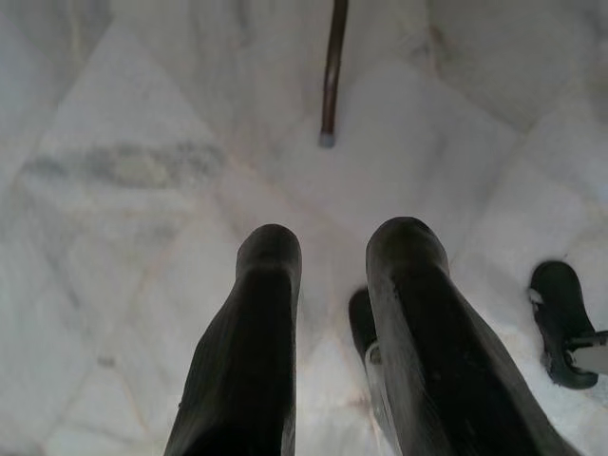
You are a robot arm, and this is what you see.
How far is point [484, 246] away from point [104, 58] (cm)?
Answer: 69.9
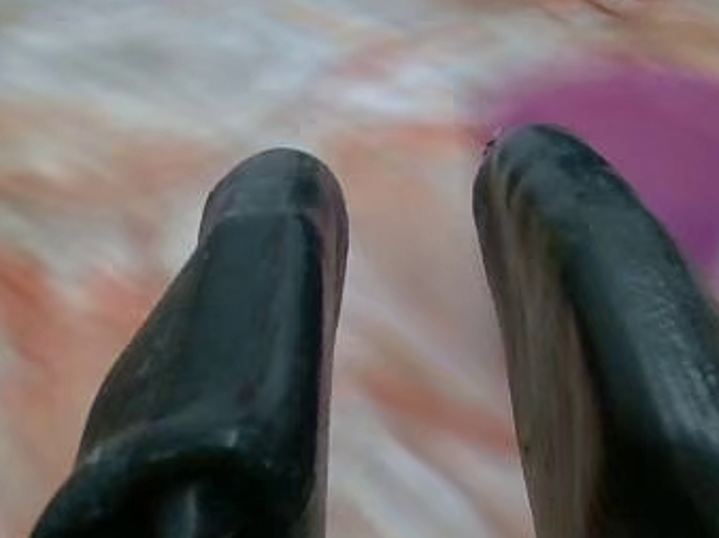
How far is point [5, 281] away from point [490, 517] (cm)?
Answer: 22.3
